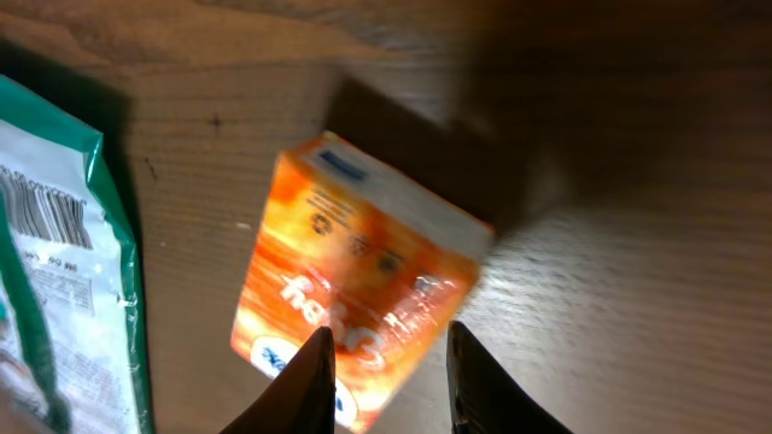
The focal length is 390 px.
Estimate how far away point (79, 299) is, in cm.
17.0
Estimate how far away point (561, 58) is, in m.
0.079
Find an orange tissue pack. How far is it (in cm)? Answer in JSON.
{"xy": [370, 251], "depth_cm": 8.7}
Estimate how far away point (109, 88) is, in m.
0.125
